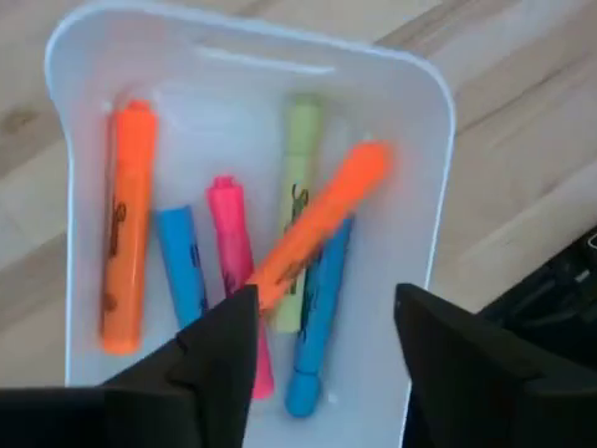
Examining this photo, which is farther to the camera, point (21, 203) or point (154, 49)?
point (21, 203)

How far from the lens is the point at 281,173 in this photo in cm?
22.3

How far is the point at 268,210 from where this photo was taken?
22.5 centimetres

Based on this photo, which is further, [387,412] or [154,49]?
[387,412]

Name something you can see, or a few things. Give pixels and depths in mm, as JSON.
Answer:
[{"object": "orange marker", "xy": [321, 220], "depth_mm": 196}, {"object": "white tray", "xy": [434, 136], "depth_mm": 164}]

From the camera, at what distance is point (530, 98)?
0.879ft

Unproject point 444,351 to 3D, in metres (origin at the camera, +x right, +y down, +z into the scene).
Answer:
(0.029, 0.025, 0.079)

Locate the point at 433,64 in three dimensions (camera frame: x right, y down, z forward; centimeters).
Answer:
(8.0, -9.5, 24.3)

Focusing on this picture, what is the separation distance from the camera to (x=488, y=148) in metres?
0.27

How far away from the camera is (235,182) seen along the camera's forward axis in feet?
0.71

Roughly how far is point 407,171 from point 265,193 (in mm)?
79

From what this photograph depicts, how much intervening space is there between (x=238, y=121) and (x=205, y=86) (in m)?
0.02

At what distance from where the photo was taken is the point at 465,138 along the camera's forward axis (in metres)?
0.26

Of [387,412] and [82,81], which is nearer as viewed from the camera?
[82,81]

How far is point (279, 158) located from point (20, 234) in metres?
0.14

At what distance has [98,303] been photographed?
189mm

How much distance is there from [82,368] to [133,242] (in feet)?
0.20

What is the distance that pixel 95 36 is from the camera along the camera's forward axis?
142 mm
